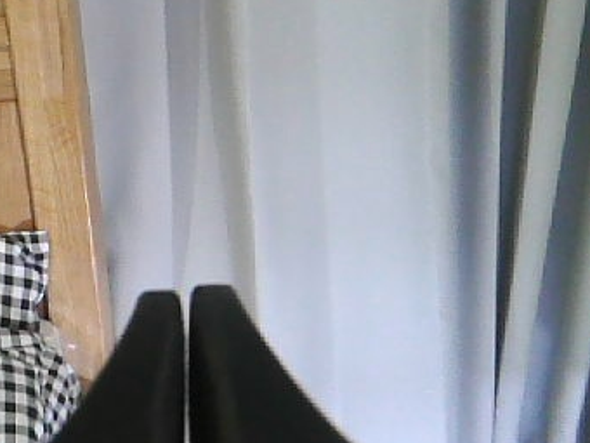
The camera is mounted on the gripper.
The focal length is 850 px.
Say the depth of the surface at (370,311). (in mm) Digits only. 1044
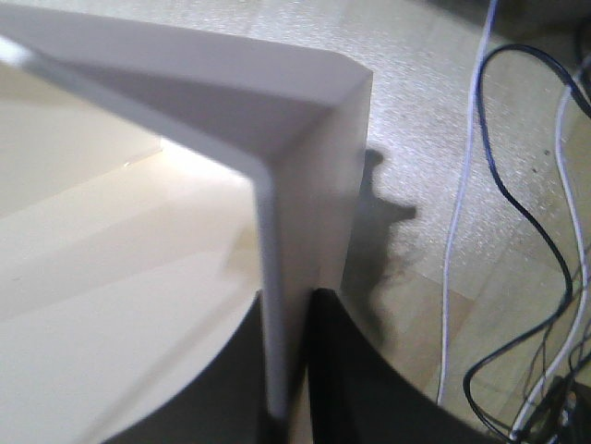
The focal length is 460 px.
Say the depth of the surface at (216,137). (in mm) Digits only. 88
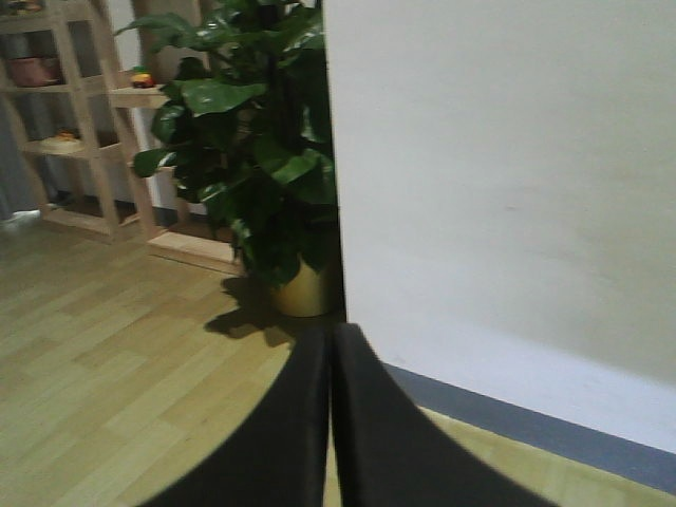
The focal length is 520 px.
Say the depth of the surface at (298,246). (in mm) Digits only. 1713
